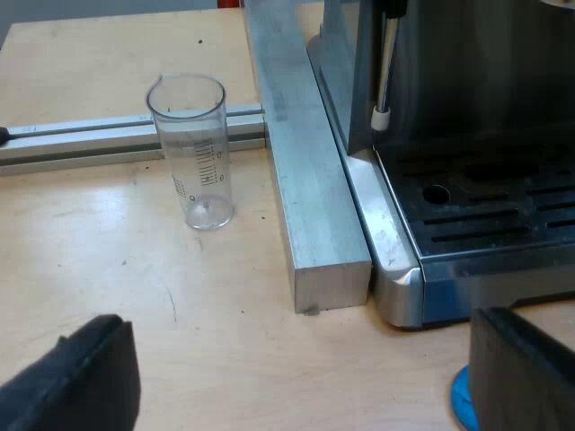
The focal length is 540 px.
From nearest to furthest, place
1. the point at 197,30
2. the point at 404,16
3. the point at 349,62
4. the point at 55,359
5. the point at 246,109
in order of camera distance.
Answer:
the point at 55,359
the point at 404,16
the point at 349,62
the point at 246,109
the point at 197,30

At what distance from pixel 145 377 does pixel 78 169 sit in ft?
0.724

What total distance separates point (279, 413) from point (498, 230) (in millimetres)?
180

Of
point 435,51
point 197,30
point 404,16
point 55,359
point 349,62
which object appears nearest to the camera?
point 55,359

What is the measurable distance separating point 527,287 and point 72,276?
1.039 ft

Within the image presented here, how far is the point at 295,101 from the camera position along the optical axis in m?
0.464

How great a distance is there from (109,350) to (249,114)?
40.6 cm

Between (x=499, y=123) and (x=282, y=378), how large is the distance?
0.249 metres

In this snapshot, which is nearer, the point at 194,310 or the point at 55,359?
the point at 55,359

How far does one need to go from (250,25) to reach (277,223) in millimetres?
237

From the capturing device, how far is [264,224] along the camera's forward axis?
1.424ft

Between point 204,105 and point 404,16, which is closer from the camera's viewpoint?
point 404,16

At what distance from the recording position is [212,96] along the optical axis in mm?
382

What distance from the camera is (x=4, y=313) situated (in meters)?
0.382

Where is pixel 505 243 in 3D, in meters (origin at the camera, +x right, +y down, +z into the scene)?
(0.133, 0.009, 0.347)

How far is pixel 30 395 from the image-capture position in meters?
0.083

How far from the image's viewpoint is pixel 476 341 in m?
0.116

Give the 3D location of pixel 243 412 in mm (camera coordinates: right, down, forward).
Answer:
(-31, 111, 331)

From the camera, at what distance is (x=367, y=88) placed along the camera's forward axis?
373mm

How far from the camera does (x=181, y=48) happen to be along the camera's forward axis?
2.019 feet

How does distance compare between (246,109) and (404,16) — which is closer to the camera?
(404,16)

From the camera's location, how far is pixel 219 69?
0.585 m

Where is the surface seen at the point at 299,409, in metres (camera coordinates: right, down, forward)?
(0.003, 0.110, 0.332)
